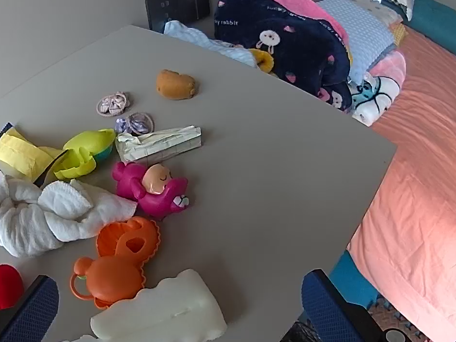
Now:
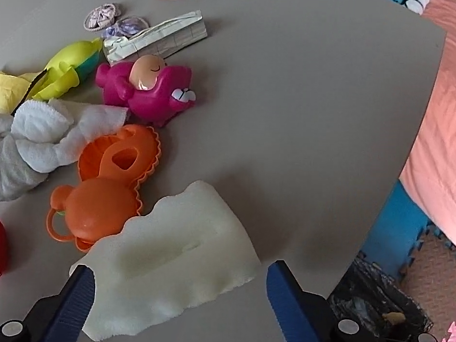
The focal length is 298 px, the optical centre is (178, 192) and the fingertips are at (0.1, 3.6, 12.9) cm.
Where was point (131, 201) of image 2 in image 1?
[137, 276]
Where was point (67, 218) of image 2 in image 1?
[88, 283]
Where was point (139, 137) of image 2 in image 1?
[146, 229]
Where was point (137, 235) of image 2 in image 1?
[145, 301]
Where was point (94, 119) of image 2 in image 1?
[111, 208]
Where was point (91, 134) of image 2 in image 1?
[108, 219]
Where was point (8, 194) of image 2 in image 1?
[32, 253]
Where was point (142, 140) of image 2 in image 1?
[148, 232]
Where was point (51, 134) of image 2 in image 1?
[76, 213]
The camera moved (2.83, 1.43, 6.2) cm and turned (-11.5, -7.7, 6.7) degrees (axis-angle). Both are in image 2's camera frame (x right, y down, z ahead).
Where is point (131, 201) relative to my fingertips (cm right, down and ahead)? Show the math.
Match in image 1: (137, 276)
Lens distortion: small
Corrected for the turn = (137, 276) rotated by (11.5, 7.7, -6.7) degrees = (184, 215)
Parallax in x = 184 − 131 = 53 px
Pixels from centre = 184 − 178 = 6 px
Depth = (focal length × move right − pixels from centre × move ahead) ÷ parallax = (298 × 2.83 − 6 × 6.2) ÷ 53 = (843.34 − 37.2) ÷ 53 = 806.14 ÷ 53 = 15.2 cm
Right of the camera = (x − centre x) × depth ÷ focal length = (131 − 178) × 15.2 ÷ 298 = -2.4 cm
Down from the camera = (y − centre y) × depth ÷ focal length = (201 − 192) × 15.2 ÷ 298 = 0.5 cm
From the fingertips = (right, down, depth) − fingertips = (-2.4, 0.5, 15.2) − (0.1, 3.6, 12.9) = (-2.5, -3.1, 2.3) cm
Between the fingers? no
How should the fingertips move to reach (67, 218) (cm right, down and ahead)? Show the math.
Match in image 1: (88, 283)
Lens distortion: small
Corrected for the turn = (88, 283) rotated by (11.5, 7.7, -6.7) degrees = (140, 226)
Parallax in x = 140 − 67 = 73 px
Pixels from centre = 140 − 178 = -38 px
Depth = (focal length × move right − pixels from centre × move ahead) ÷ parallax = (298 × 2.83 − (-38) × 6.2) ÷ 73 = (843.34 − (-235.6)) ÷ 73 = 1078.94 ÷ 73 = 14.8 cm
Right of the camera ≈ -5.8 cm
Down from the camera ≈ 1.4 cm
From the fingertips = (right, down, depth) − fingertips = (-5.8, 1.4, 14.8) − (0.1, 3.6, 12.9) = (-5.9, -2.2, 1.9) cm
Between the fingers? no
